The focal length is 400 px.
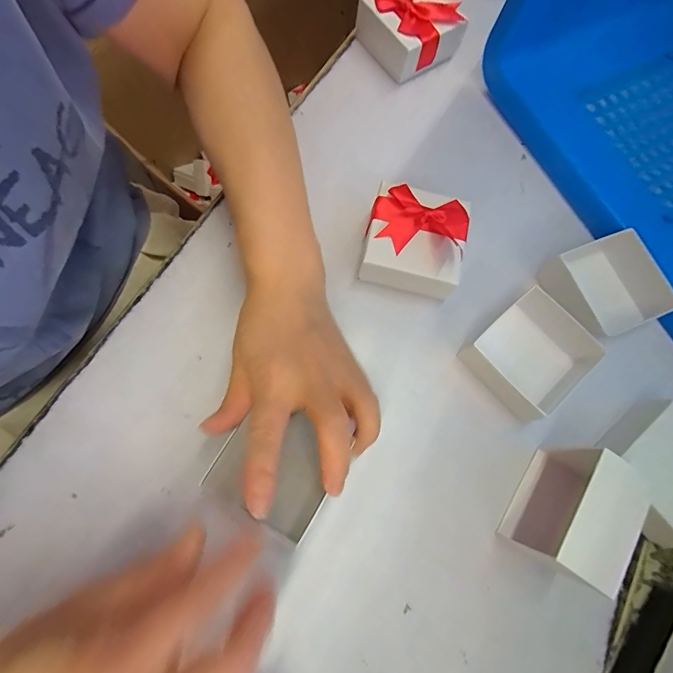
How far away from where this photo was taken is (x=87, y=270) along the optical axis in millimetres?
264

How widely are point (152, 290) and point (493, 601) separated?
312 millimetres

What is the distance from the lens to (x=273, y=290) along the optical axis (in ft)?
0.827

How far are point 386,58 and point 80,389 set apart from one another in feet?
1.232

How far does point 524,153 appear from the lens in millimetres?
357

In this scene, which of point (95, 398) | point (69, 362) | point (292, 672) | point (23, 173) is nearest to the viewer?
point (23, 173)

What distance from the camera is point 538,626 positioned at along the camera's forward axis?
0.250m

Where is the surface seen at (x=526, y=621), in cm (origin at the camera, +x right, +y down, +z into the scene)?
(11.9, 17.8, 25.0)

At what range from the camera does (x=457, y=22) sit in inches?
13.49

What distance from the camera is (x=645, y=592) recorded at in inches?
10.35

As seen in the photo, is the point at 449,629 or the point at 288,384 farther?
the point at 449,629

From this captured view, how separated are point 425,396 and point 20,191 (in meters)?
0.260

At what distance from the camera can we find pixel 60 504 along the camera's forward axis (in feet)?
0.831

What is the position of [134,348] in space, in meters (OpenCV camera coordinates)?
(-0.143, 0.008, 0.285)

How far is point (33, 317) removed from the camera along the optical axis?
0.208 m

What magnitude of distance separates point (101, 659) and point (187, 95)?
309 millimetres

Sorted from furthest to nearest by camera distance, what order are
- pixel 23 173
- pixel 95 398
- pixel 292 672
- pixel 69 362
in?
1. pixel 69 362
2. pixel 95 398
3. pixel 292 672
4. pixel 23 173

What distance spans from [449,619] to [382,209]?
0.277 meters

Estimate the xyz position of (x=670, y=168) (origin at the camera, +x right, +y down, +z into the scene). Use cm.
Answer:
(28.7, -14.4, 34.0)

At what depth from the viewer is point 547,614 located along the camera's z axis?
25.1 centimetres

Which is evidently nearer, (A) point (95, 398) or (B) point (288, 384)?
(B) point (288, 384)

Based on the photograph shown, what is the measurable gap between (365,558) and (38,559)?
200mm

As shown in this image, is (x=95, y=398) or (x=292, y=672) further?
(x=95, y=398)
